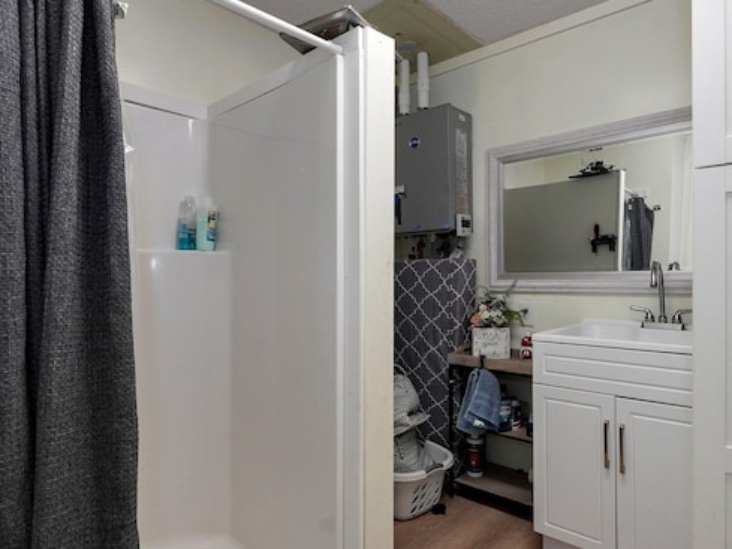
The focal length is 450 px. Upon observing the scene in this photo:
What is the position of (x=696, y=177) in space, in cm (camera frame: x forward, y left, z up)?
(131, -102, 30)

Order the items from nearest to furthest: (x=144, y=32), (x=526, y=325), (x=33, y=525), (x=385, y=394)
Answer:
(x=33, y=525) < (x=385, y=394) < (x=144, y=32) < (x=526, y=325)

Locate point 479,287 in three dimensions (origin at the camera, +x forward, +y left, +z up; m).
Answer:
(2.62, -0.68, -0.08)

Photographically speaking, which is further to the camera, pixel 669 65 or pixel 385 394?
pixel 669 65

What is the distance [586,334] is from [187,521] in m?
1.94

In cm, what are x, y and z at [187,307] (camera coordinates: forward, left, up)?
(185, 72, -13)

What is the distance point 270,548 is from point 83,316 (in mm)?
1205

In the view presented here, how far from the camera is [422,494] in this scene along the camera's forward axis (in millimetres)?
2212

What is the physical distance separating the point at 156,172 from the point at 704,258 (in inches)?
77.9

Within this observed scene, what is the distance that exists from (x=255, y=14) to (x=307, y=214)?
55cm

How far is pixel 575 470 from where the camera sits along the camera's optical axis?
5.82 feet

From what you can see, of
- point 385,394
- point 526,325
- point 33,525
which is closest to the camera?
point 33,525

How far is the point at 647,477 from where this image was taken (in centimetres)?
158

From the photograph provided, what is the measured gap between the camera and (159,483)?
69.8 inches

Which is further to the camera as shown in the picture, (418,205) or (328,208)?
(418,205)

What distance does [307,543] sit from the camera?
1406 mm

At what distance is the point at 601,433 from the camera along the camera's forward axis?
1705 millimetres

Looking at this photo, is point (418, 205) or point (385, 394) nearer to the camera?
point (385, 394)

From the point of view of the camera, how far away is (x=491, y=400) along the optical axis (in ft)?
7.27

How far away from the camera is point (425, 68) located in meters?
2.69

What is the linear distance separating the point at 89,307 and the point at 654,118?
2.33m

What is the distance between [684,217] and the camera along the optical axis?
6.49ft

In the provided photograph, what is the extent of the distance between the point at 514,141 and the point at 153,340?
207 centimetres
